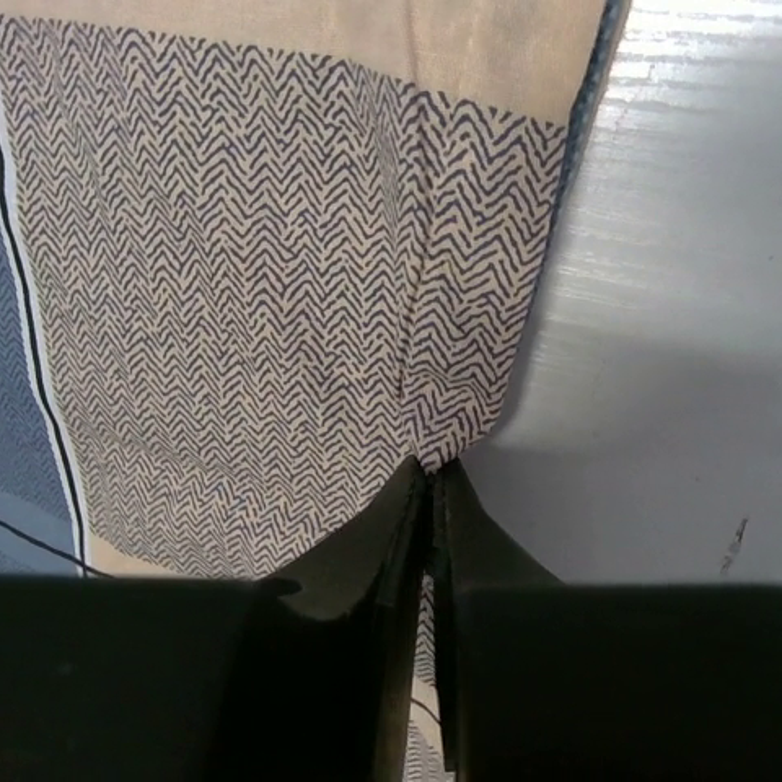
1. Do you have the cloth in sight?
yep
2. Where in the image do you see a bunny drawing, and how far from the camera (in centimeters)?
I don't see any bunny drawing in this image.
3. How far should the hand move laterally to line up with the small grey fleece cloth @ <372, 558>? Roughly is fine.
I can't tell, because I don't see any small grey fleece cloth.
